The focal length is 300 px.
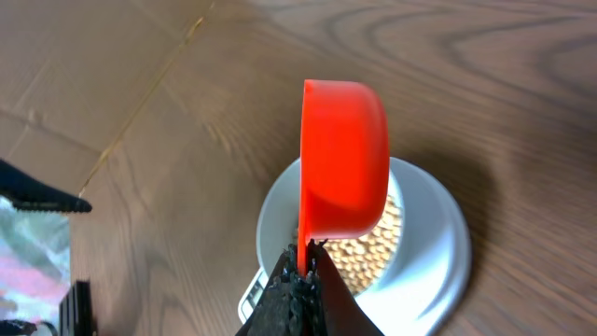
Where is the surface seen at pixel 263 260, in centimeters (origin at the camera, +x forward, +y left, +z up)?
(23.6, 2.5, -7.4)

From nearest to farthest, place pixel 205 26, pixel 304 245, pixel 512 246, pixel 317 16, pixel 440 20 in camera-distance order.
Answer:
1. pixel 304 245
2. pixel 512 246
3. pixel 440 20
4. pixel 317 16
5. pixel 205 26

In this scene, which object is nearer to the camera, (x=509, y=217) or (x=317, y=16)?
(x=509, y=217)

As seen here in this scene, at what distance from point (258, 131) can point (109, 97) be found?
0.579 meters

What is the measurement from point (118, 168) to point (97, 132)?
15.4cm

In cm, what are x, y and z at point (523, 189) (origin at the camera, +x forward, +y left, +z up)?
(22.2, -16.9, -1.7)

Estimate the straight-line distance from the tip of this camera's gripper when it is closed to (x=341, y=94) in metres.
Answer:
0.062

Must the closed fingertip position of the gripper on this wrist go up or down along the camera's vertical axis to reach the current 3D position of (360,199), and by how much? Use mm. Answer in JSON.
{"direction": "up", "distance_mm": 25}

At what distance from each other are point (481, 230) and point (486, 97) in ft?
0.395

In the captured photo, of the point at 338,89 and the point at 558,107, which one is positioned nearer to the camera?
the point at 338,89

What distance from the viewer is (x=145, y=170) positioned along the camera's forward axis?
2.132 ft

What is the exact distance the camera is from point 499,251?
0.215 m

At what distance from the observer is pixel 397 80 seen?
1.102ft

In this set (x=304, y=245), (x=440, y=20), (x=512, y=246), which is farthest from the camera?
(x=440, y=20)

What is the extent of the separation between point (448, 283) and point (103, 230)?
69.5 cm

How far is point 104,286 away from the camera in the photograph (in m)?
0.547

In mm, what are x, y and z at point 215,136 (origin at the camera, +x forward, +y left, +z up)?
(529, 140, 52)

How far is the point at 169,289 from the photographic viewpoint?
43.0 centimetres

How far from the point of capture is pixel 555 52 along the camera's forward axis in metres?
0.248

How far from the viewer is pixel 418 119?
11.82 inches

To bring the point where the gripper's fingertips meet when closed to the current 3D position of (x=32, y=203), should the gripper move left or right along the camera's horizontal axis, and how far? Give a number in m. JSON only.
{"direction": "left", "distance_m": 0.217}

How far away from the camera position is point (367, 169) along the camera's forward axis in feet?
0.296

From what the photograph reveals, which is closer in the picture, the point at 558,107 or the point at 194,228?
the point at 558,107

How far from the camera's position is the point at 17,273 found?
893 millimetres

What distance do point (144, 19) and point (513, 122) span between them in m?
0.851

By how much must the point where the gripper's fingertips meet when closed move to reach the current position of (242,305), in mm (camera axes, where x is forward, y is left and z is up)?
(222, 55, -112)

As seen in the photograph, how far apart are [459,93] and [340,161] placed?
250 millimetres
